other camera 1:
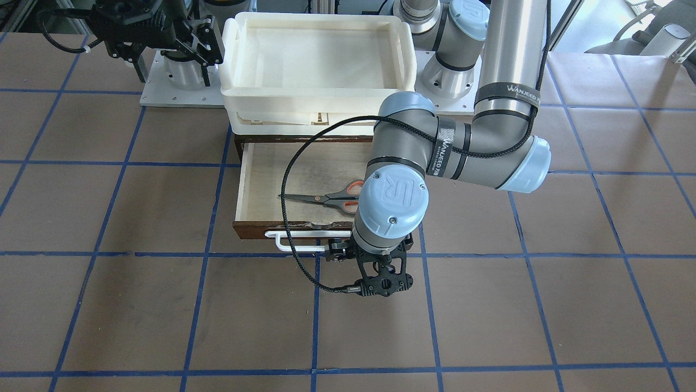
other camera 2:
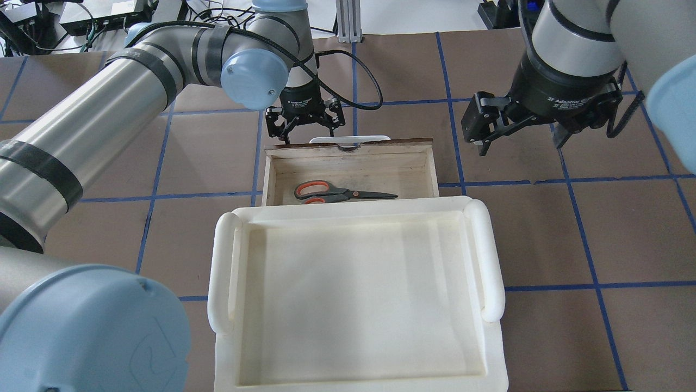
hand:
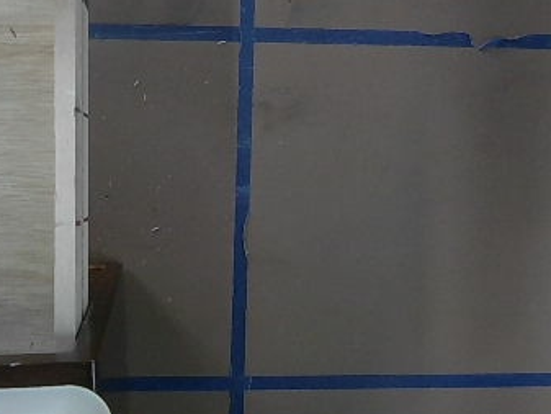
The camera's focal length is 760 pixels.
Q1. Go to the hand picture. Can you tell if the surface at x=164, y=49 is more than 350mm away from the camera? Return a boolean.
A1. True

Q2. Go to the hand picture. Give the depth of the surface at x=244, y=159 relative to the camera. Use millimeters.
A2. 511mm.

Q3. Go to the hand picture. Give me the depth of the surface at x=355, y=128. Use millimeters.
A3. 520mm.

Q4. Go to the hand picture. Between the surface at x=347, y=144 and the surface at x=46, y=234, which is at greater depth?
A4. The surface at x=347, y=144.

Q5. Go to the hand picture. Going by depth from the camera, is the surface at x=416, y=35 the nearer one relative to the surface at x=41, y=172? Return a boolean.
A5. False

